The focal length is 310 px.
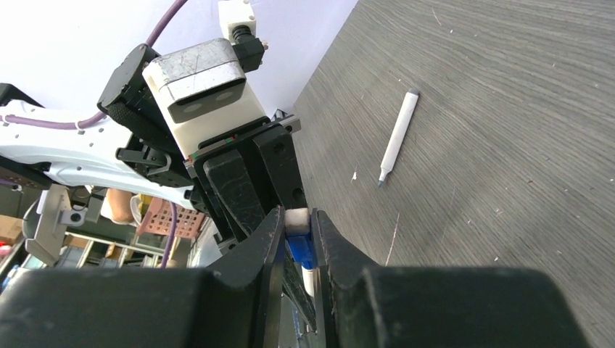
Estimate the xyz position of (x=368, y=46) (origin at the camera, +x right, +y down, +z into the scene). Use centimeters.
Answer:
(9.7, -19.9, 47.2)

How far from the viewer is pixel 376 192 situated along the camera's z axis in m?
0.342

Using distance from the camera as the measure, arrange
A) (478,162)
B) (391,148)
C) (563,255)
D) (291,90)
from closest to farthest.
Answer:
(563,255) < (478,162) < (391,148) < (291,90)

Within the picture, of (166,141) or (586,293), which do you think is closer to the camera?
(586,293)

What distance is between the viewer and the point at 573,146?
0.196 meters

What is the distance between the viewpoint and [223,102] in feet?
0.599

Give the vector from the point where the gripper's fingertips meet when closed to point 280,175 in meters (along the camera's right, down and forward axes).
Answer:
(-0.012, -0.019, 0.049)

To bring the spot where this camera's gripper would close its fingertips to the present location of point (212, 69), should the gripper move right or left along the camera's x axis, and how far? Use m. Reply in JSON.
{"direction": "left", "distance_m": 0.042}

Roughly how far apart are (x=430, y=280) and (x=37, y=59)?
0.785 m

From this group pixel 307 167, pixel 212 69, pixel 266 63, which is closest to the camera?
pixel 212 69

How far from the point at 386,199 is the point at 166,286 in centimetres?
31.1

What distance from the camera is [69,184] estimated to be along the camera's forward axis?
0.431m

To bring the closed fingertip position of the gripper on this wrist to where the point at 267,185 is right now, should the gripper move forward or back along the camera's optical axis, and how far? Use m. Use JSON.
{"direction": "forward", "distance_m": 0.057}

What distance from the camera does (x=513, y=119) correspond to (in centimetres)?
23.6

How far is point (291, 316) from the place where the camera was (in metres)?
0.392

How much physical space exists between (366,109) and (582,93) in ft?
0.780

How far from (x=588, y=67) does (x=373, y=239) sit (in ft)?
0.700

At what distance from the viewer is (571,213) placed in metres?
0.185

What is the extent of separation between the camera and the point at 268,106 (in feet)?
2.386

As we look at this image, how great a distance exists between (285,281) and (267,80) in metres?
0.570

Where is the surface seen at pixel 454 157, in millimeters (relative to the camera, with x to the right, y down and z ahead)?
(131, -18, 271)

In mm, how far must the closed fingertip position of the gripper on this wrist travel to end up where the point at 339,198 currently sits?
255

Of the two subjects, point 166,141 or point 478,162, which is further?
point 166,141

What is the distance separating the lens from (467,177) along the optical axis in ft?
0.831

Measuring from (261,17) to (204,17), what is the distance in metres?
0.108

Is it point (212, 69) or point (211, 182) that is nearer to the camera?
point (212, 69)

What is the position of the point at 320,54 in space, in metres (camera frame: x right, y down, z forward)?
(0.037, -0.267, 0.674)
